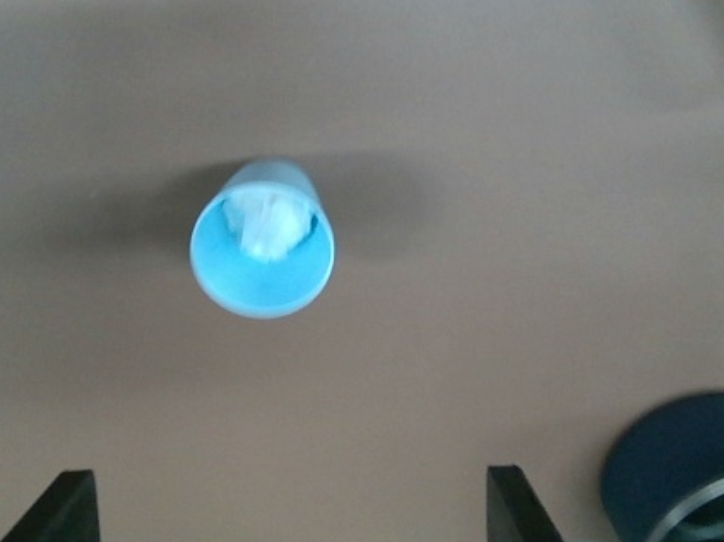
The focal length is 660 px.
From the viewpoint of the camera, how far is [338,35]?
38.0 centimetres

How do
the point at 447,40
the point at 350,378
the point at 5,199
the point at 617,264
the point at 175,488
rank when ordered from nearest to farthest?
1. the point at 447,40
2. the point at 5,199
3. the point at 617,264
4. the point at 350,378
5. the point at 175,488

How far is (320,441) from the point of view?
1.693 ft

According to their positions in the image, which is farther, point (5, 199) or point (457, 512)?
point (457, 512)

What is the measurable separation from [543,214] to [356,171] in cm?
12.7

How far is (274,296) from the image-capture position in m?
0.380

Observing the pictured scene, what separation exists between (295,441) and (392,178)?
0.733 feet

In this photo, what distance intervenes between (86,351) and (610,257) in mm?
371

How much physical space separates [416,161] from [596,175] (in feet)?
0.384

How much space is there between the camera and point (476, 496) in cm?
55.1

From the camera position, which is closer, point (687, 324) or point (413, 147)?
point (413, 147)

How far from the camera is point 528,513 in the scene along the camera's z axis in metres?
0.128

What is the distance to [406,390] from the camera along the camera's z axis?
498mm

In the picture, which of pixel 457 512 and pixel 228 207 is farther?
pixel 457 512

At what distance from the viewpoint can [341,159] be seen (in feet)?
1.361

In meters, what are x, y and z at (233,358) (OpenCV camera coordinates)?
(-0.092, 0.062, 0.477)

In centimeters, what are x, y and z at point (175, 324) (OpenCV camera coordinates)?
(-13.1, 3.7, 46.2)

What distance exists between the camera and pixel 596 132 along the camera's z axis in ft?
1.363

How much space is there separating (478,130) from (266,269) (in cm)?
15.7

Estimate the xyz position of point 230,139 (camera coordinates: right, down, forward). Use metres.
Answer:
(-0.082, -0.082, 0.404)

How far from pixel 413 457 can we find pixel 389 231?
7.66 inches

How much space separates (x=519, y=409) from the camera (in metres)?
0.511

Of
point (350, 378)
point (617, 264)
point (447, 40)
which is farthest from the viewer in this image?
point (350, 378)
